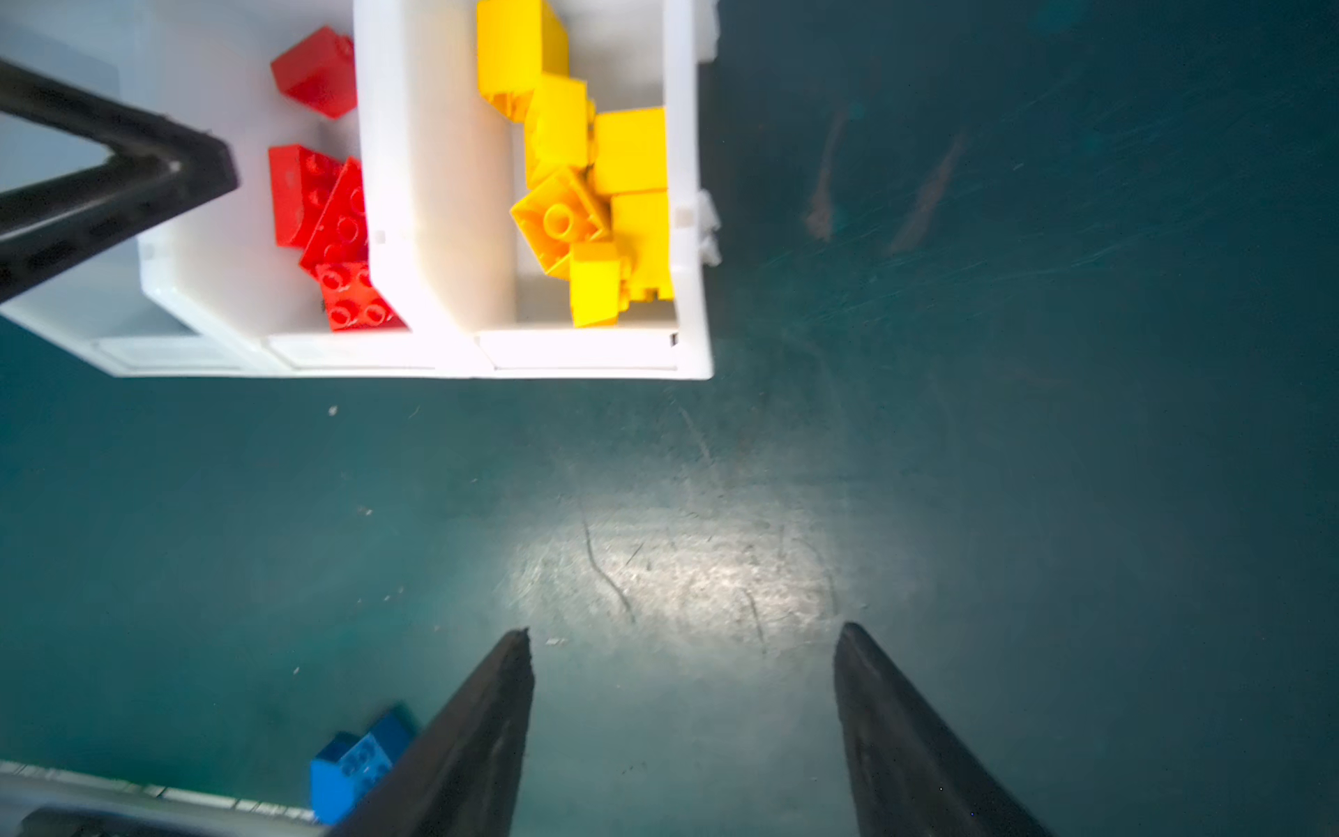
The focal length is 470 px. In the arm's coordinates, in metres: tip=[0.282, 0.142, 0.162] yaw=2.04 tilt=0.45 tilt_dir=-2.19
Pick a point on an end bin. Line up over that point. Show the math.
End bin: at (688, 218)
Spot straight below the gripper: (730, 473)
Error right in the image ≈ -0.008 m
Error up in the image ≈ 0.101 m
Image right, in the arm's axes = (cos(yaw), sin(yaw)) = (cos(2.04), sin(2.04)) = (-0.452, 0.892)
Image up, in the arm's axes = (-sin(yaw), cos(yaw)) = (-0.892, -0.452)
Move = error right · image right + error up · image up = -0.008 · (-0.452, 0.892) + 0.101 · (-0.892, -0.452) = (-0.086, -0.053) m
Goal = tip + move = (0.282, 0.142) + (-0.086, -0.053) = (0.196, 0.089) m
Length of the move = √((-0.086)² + (-0.053)²) = 0.101 m
Already lined up (within 0.02 m)? 0.101 ≥ 0.02, so no
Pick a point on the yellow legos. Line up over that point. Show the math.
Yellow legos: at (572, 183)
Spot straight below the gripper: (730, 473)
Error right in the image ≈ -0.065 m
Error up in the image ≈ 0.126 m
Image right, in the arm's axes = (cos(yaw), sin(yaw)) = (cos(2.04), sin(2.04)) = (-0.452, 0.892)
Image up, in the arm's axes = (-sin(yaw), cos(yaw)) = (-0.892, -0.452)
Move = error right · image right + error up · image up = -0.065 · (-0.452, 0.892) + 0.126 · (-0.892, -0.452) = (-0.083, -0.115) m
Goal = tip + move = (0.282, 0.142) + (-0.083, -0.115) = (0.199, 0.027) m
Length of the move = √((-0.083)² + (-0.115)²) = 0.142 m
Already lined up (within 0.02 m)? 0.142 ≥ 0.02, so no
